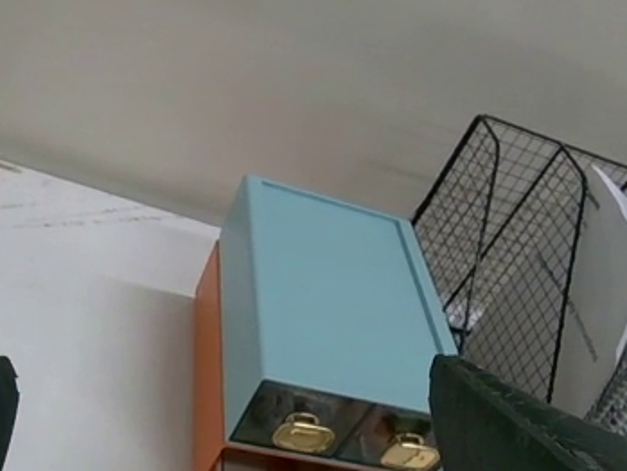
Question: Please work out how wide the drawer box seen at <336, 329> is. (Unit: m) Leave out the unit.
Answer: 0.175

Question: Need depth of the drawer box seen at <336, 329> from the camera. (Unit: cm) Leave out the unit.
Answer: 49.4

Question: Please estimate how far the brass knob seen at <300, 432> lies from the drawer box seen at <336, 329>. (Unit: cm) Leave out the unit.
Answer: 8.0

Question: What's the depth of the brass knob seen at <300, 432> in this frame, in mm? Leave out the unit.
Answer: 454

